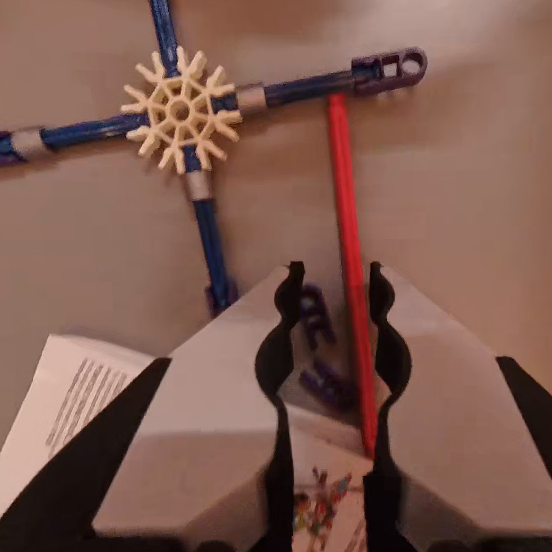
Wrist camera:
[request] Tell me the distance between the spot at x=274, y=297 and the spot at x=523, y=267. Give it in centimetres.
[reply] 10.1
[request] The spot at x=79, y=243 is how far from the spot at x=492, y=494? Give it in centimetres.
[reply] 15.6
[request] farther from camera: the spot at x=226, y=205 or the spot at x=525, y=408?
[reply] spot at x=226, y=205
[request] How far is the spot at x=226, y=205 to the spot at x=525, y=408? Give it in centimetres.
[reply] 12.0
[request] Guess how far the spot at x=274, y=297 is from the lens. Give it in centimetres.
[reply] 11.4
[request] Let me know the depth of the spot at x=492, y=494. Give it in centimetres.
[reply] 6.1
